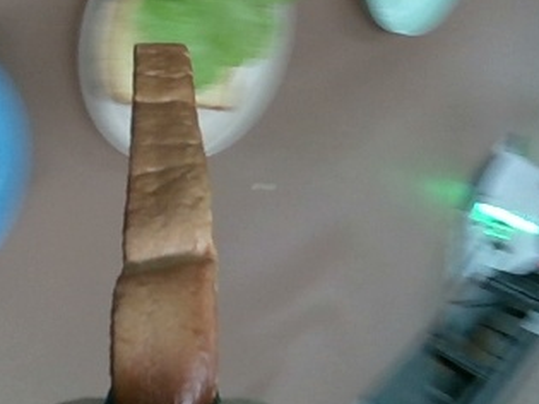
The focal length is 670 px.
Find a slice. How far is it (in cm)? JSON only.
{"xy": [166, 233], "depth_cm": 14.3}
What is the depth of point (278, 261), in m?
0.728
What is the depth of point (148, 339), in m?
0.122
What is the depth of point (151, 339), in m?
0.123
